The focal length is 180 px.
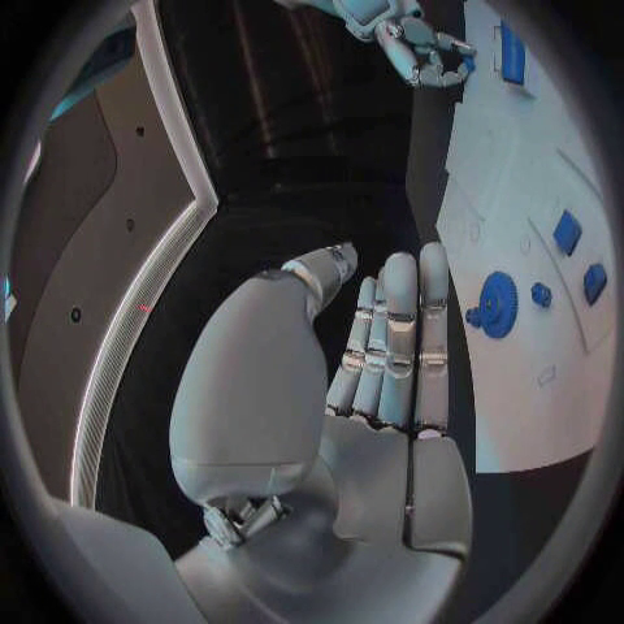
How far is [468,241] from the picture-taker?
0.199 m

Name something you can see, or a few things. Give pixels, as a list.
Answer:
- gear (497,306)

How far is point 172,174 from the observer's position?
1395 millimetres

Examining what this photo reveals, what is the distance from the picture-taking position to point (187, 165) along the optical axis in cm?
149.9

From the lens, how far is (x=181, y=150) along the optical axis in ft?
4.532

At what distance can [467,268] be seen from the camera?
0.206 m
